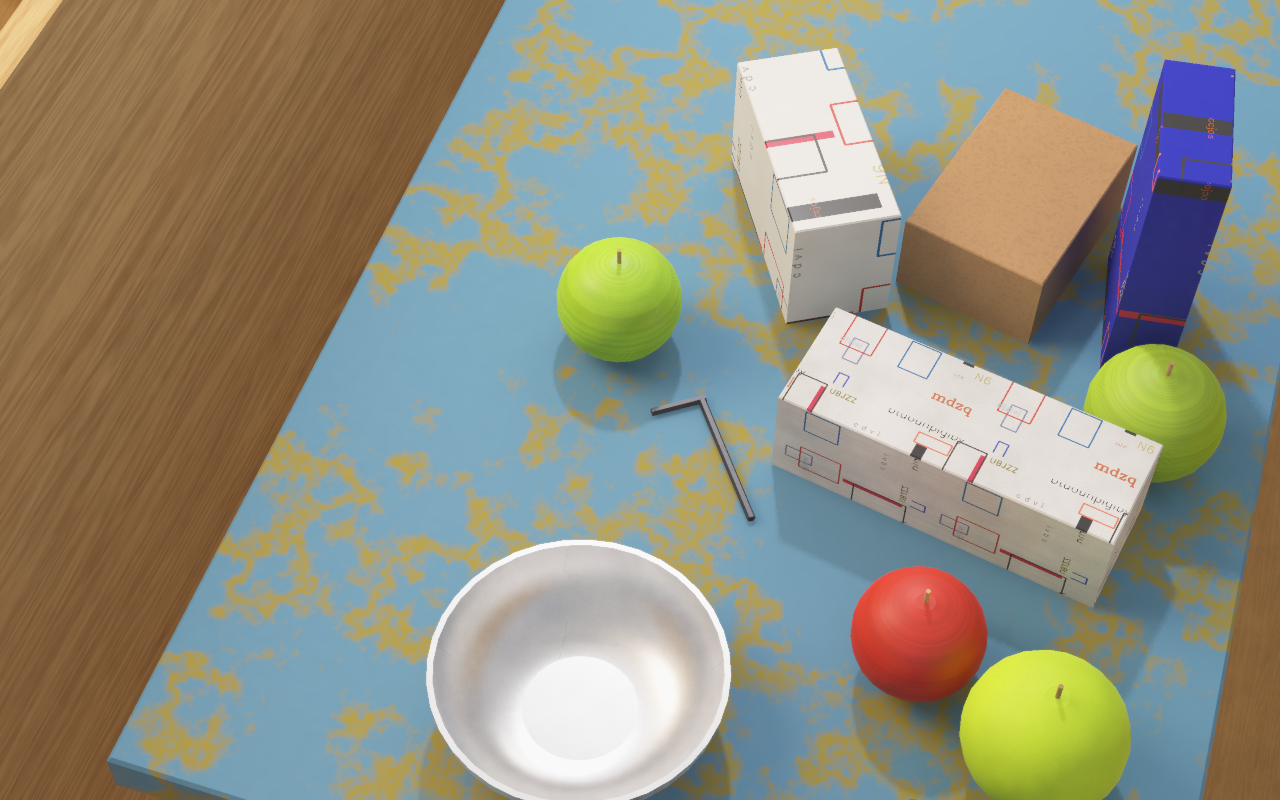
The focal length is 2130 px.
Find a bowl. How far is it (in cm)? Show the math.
Pixel: (578, 673)
Edges: (427, 670), (730, 670)
Apparent span = 730 - 427 = 303 px
Physical span ≈ 14.9 cm
Distance from the camera = focal length × physical span / apparent span = 2130 × 14.9 / 303 = 104.7 cm
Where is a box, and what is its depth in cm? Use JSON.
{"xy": [814, 185], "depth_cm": 118.3}
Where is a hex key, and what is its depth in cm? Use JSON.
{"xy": [718, 443], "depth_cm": 117.4}
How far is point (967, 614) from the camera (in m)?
1.049
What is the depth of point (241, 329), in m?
1.488
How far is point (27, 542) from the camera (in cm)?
124.8
